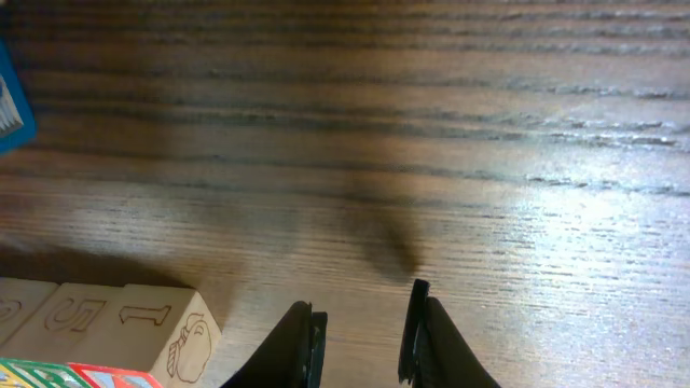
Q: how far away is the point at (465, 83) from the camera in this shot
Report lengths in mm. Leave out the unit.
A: 68
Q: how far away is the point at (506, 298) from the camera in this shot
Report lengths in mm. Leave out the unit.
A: 103
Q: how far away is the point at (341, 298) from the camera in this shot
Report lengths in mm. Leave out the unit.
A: 115
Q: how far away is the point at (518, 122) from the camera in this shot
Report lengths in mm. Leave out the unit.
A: 70
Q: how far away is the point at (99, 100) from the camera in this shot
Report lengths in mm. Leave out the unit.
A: 83
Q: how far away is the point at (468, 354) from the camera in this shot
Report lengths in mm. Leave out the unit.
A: 63
